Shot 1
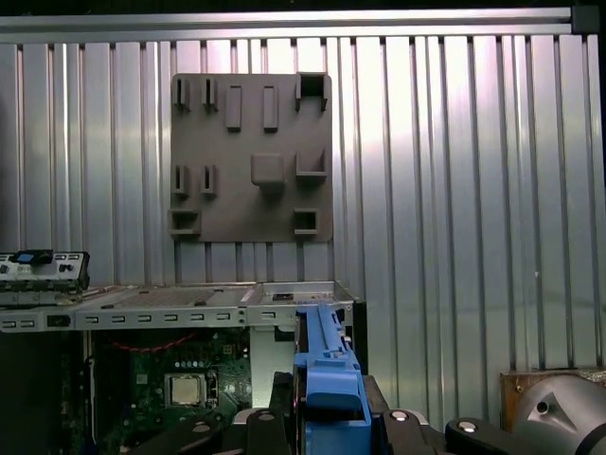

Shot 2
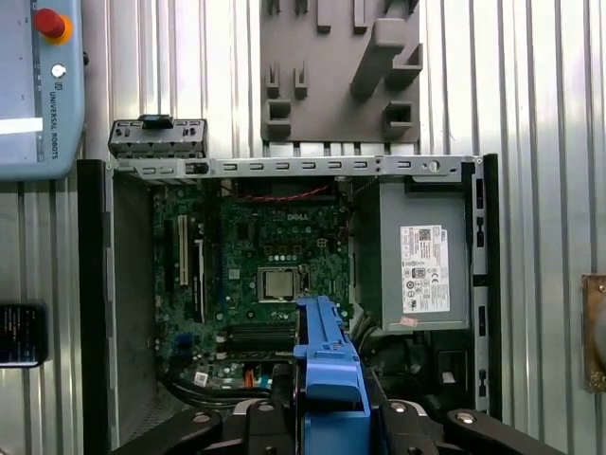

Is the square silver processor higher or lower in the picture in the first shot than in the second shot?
lower

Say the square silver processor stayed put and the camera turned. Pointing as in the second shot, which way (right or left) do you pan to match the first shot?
right

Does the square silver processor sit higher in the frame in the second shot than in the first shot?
yes

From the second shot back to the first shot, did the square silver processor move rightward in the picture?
no

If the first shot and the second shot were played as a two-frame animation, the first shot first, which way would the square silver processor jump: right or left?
right

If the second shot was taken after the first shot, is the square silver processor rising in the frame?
yes

